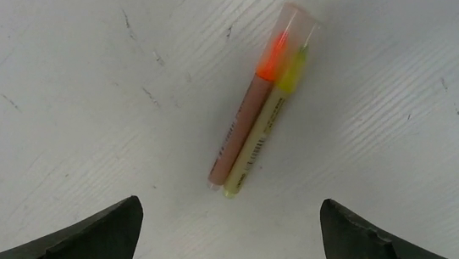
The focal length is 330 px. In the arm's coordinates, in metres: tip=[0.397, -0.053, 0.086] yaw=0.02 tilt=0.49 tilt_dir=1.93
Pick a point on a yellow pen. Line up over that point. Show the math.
Yellow pen: pixel (290, 78)
Where the gripper would land: (252, 155)
Gap right in the picture ≈ 0.020 m
Gap up in the picture ≈ 0.048 m
Picture right, in the arm's axes = (cos(yaw), sin(yaw)) = (cos(0.02), sin(0.02)) = (1.000, 0.020)
Picture up, in the arm's axes = (-sin(yaw), cos(yaw)) = (-0.020, 1.000)
Move = gap right × picture right + gap up × picture up = 0.020 × (1.000, 0.020) + 0.048 × (-0.020, 1.000) = (0.019, 0.048) m
Target = tip + move = (0.397, -0.053) + (0.019, 0.048) = (0.416, -0.005) m
Length of the move = √(0.019² + 0.048²) = 0.052 m
Lined up before the move (within 0.02 m)? 0.052 ≥ 0.02, so no
